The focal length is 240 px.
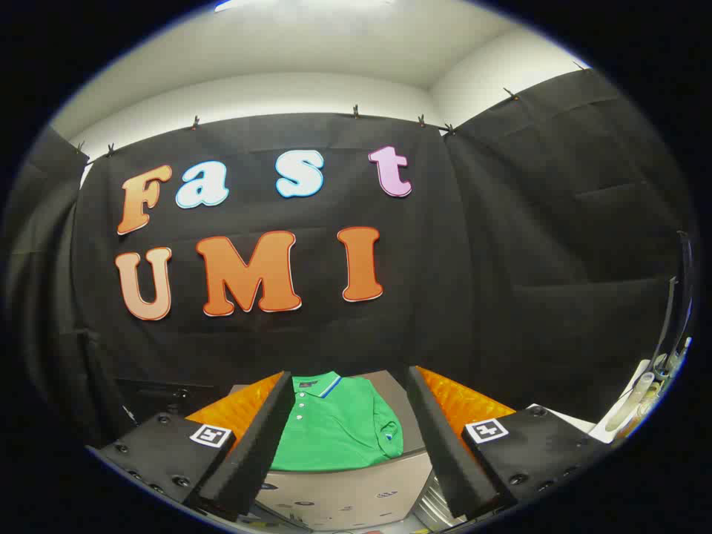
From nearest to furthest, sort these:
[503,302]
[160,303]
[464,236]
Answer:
1. [160,303]
2. [503,302]
3. [464,236]

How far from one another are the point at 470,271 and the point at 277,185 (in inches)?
39.86

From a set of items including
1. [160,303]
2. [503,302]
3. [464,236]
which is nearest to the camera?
[160,303]

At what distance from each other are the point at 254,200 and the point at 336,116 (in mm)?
707

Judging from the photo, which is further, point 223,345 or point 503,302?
point 503,302

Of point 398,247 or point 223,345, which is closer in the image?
point 223,345

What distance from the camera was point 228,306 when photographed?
2.655ft

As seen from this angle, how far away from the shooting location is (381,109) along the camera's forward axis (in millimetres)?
1224

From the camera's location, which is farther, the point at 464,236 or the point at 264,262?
the point at 464,236

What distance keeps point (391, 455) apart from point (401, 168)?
124.5cm

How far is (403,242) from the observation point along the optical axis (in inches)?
41.35

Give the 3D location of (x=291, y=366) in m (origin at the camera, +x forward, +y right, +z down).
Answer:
(0.855, -0.250, 0.442)

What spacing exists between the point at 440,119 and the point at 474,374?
1.884 m

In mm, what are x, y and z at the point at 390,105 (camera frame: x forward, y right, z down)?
(1253, 233, -1223)

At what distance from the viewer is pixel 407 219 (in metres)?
1.073

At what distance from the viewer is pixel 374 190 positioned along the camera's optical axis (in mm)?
1047

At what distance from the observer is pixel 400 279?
40.29 inches

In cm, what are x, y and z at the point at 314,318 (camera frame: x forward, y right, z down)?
(90.2, -15.7, 22.6)

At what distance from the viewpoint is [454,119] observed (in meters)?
1.246

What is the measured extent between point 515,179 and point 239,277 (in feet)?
4.172

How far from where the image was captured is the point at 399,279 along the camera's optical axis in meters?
1.021

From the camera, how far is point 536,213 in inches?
31.64

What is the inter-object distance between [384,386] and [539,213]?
96.4cm
